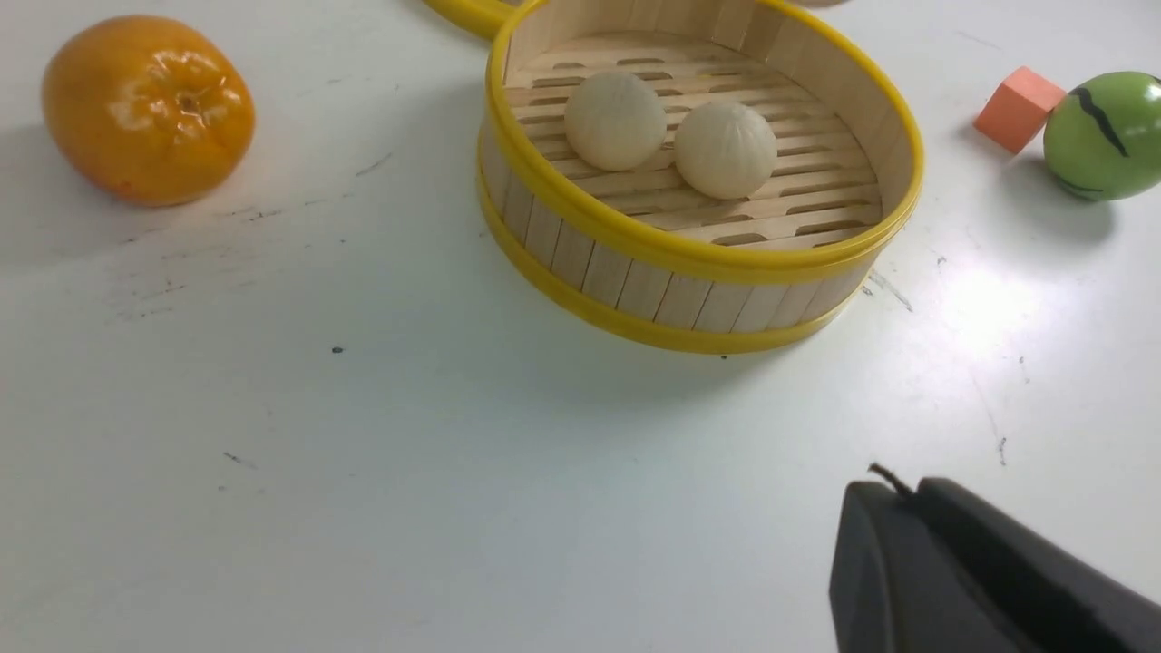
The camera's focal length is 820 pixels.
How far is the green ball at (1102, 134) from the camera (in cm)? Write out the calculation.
Actual size ~ 7.4 cm
Edge pixels: (1102, 74), (1102, 199)
Size in the image = 199 - 74 = 125 px
Depth = focal length * actual size / size in the image = 820 * 7.4 / 125 = 48.5 cm
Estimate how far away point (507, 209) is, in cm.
39.0
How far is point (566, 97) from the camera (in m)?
0.437
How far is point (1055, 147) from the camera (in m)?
0.508
